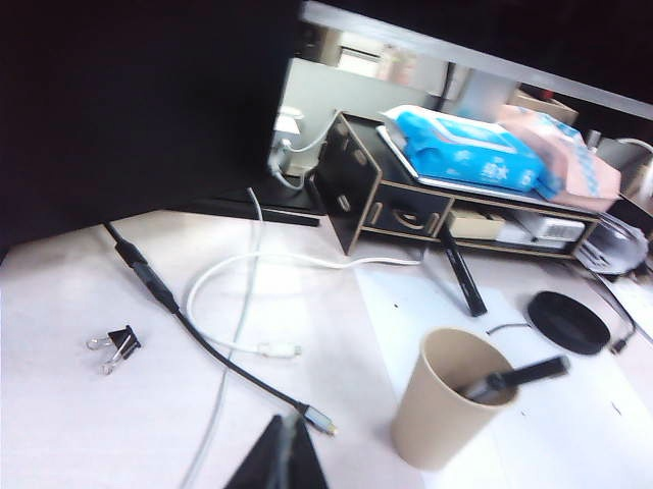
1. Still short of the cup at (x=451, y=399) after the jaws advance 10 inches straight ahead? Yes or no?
no
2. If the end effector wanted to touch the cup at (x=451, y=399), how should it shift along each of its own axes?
3.3 inches right, then 6.3 inches down, then 6.1 inches forward
